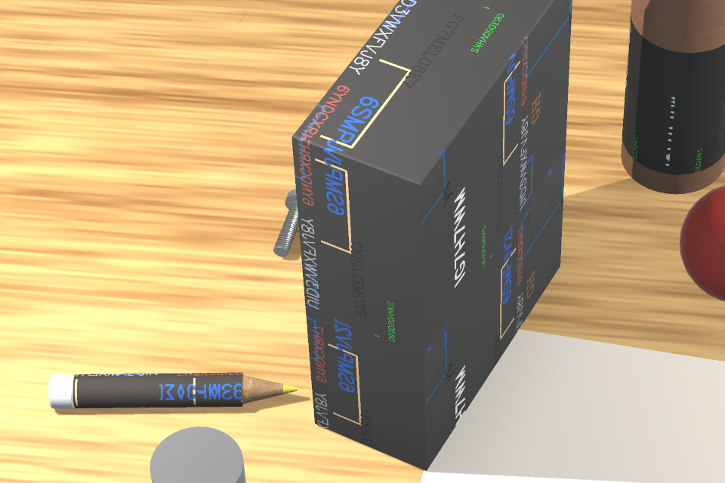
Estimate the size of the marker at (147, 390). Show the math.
Actual size ~ 12.1 cm
Endpoints: (48, 391), (297, 389)
Apparent size = sqrt((297 - 48)**2 + (391 - 389)**2) = 249 px
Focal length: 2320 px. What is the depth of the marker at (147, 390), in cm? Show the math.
Depth = focal length * actual size / apparent size = 2320 * 12.1 / 249 = 112.7 cm
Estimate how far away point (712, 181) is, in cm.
122.6
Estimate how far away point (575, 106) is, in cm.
126.9
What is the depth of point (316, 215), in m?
1.009
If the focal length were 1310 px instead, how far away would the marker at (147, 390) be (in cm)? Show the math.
Depth = focal length * actual size / apparent size = 1310 * 12.1 / 249 = 63.7 cm
